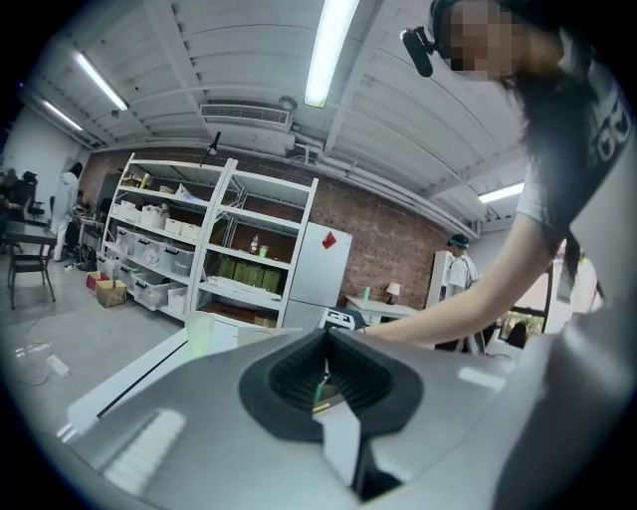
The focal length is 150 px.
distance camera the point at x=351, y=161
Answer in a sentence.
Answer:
Its depth is about 223 centimeters.
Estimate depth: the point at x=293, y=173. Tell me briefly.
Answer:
217 centimeters, roughly.
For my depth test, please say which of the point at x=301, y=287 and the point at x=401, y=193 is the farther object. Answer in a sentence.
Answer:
The point at x=401, y=193 is further.
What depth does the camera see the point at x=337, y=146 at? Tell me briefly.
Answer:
198 centimeters, roughly.
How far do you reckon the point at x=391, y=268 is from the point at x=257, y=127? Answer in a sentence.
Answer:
The distance is about 294 centimeters.
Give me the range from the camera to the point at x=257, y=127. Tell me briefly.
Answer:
Somewhere near 151 centimeters.
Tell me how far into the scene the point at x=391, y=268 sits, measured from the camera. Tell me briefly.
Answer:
About 244 centimeters.
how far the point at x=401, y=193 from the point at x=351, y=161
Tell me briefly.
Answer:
About 97 centimeters apart.
